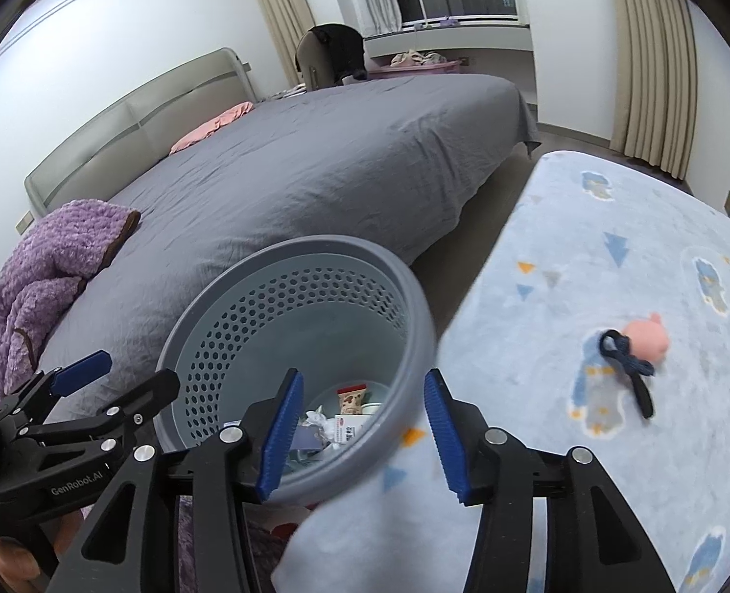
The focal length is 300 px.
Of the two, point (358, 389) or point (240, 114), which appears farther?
point (240, 114)

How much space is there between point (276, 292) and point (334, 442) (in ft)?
0.694

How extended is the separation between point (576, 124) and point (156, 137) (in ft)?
9.136

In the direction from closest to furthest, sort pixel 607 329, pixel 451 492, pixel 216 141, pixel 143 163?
pixel 451 492 < pixel 607 329 < pixel 216 141 < pixel 143 163

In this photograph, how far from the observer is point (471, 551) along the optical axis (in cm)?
11.4

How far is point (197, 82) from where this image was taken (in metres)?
1.545

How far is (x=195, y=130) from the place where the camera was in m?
1.647

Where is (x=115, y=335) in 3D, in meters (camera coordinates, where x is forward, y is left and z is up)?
(0.298, 0.334, -0.048)

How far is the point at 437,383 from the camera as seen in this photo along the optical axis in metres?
0.104

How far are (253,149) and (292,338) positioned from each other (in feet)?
1.757

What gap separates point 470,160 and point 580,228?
0.522 meters

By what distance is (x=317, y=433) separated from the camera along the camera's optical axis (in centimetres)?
38.1

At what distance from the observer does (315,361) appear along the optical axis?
0.428 m

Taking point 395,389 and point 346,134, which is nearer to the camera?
point 395,389

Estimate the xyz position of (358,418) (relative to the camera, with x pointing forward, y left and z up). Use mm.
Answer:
(346, 8, -148)

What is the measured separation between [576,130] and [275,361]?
2.087 meters

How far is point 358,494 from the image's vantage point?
0.153 m

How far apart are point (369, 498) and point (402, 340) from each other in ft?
0.579

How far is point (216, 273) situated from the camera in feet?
1.181

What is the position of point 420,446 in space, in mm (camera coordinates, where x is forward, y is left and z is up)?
(166, -34, -91)

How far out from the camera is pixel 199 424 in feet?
0.819

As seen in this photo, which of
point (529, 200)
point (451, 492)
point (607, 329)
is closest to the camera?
point (451, 492)
